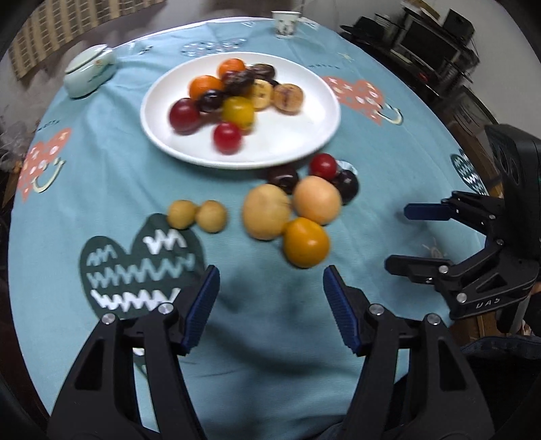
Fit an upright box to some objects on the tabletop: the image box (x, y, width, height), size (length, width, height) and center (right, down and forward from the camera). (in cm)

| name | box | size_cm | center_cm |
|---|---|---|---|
| beige round fruit | [242, 184, 50, 56] | [4.0, 3.6, 3.6] | [-0.5, -0.3, 17.1] |
| beige round fruit | [167, 200, 31, 29] | [2.6, 2.1, 1.6] | [-7.6, -0.3, 17.1] |
| beige round fruit | [195, 200, 33, 33] | [2.5, 2.4, 1.7] | [-4.9, -0.1, 17.4] |
| beige round fruit | [293, 176, 49, 49] | [4.3, 3.2, 3.5] | [3.8, -1.2, 18.2] |

